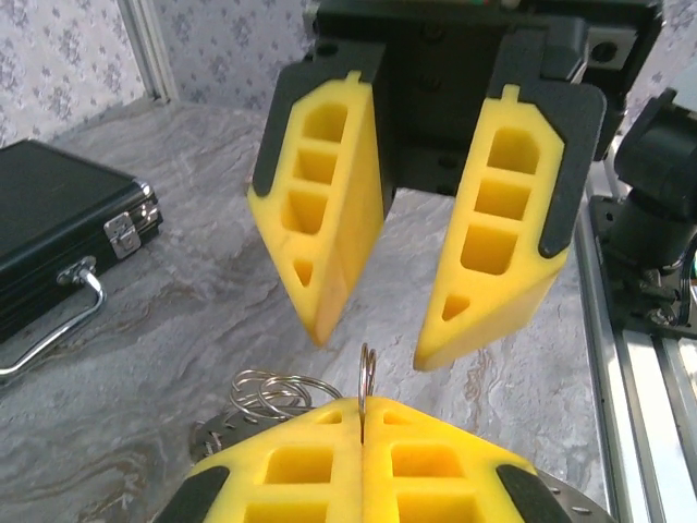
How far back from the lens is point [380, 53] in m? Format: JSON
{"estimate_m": 0.112}
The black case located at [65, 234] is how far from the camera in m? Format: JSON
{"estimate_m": 0.357}
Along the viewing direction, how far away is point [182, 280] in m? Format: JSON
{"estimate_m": 0.400}
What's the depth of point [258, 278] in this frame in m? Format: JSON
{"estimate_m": 0.403}
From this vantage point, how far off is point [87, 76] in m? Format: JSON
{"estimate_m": 0.680}
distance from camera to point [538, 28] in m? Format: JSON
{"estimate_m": 0.102}
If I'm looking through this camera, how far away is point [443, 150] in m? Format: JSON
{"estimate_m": 0.142}
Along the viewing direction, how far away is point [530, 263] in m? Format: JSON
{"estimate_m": 0.090}
